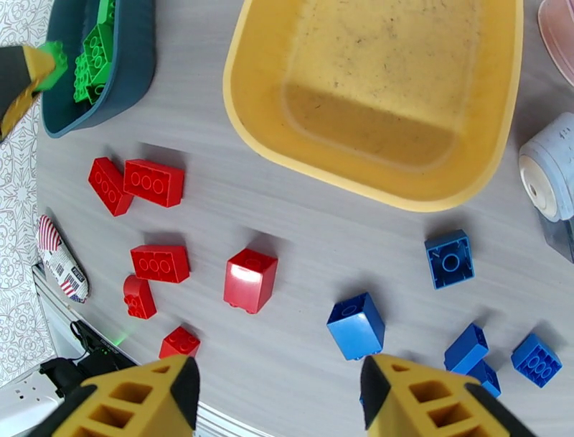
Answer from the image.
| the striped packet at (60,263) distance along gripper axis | 9 in. |
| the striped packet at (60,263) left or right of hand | Left. |
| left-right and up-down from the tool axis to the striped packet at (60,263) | 13 in left, then 5 in down. |
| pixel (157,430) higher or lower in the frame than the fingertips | Lower. |
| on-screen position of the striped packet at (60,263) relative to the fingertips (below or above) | Above. |
